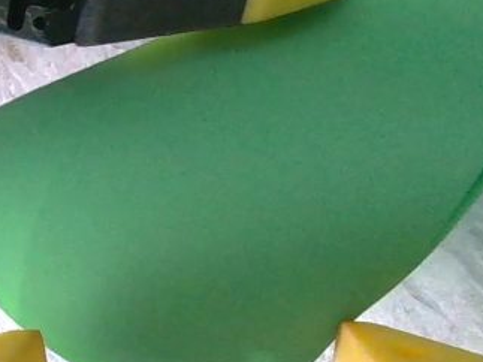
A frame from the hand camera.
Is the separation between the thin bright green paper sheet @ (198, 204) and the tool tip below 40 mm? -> Yes.
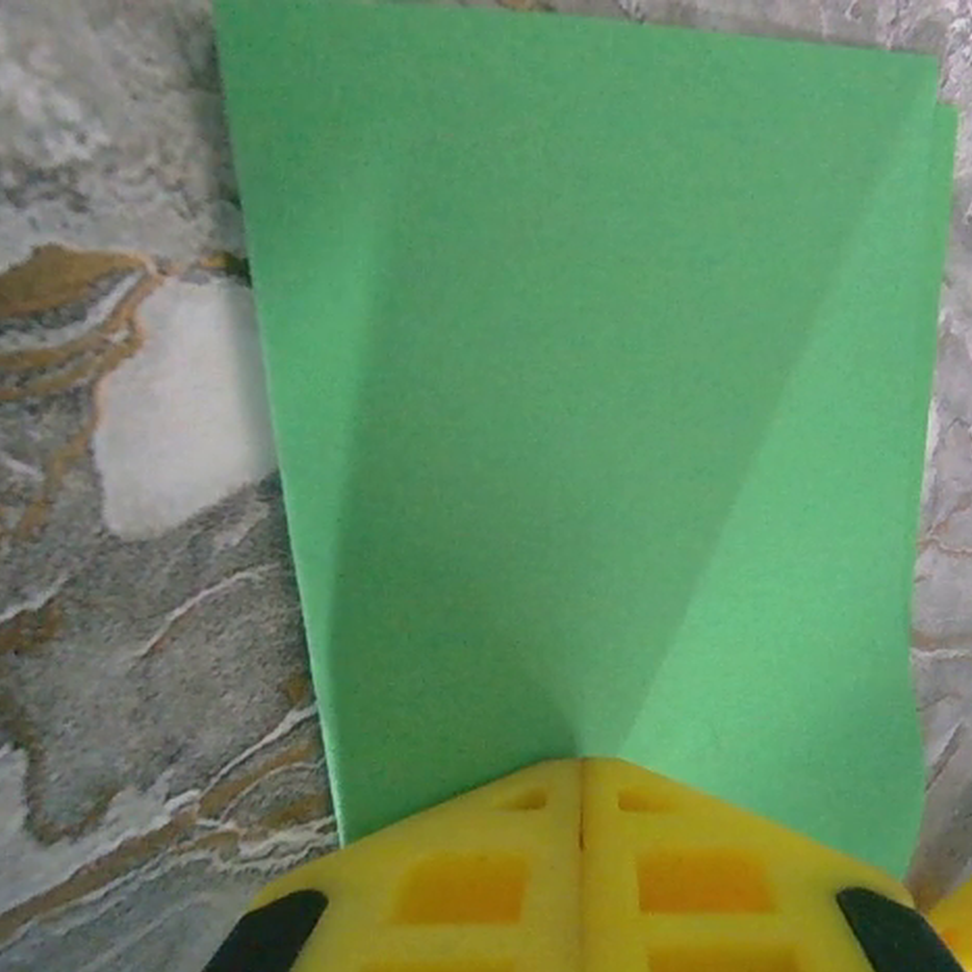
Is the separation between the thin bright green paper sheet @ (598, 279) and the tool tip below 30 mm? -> No.
